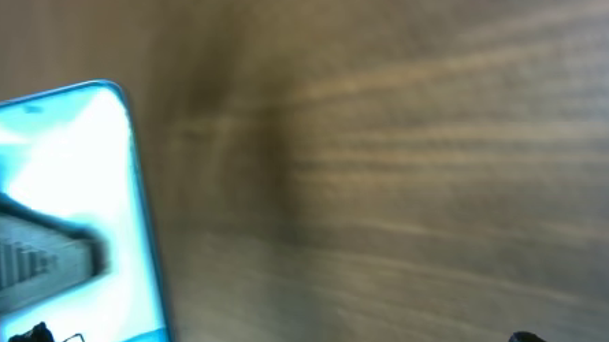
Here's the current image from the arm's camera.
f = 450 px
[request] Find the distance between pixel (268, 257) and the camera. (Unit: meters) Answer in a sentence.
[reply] The range from the camera to pixel (268, 257) is 0.264 m.
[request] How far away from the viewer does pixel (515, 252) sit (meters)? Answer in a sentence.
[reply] The distance from the camera to pixel (515, 252) is 0.156 m.
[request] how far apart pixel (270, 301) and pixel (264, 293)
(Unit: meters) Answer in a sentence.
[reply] A straight line from pixel (270, 301) to pixel (264, 293) would be 0.006 m long.
